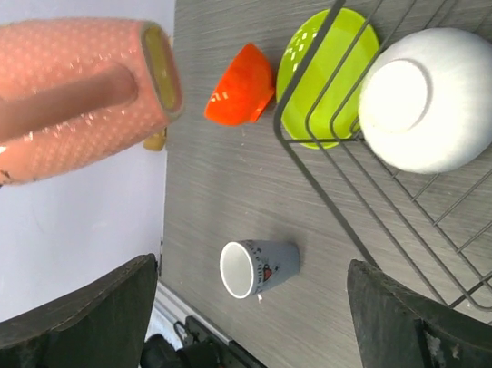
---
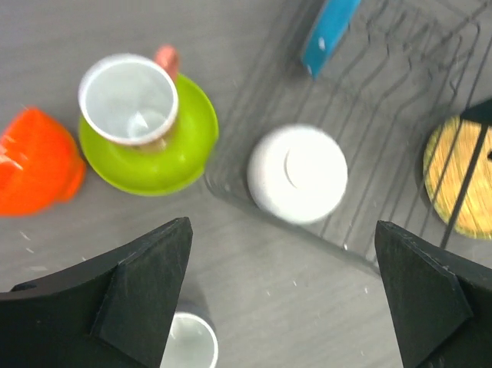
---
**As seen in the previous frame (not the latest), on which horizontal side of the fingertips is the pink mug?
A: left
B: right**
A

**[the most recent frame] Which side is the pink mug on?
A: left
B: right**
A

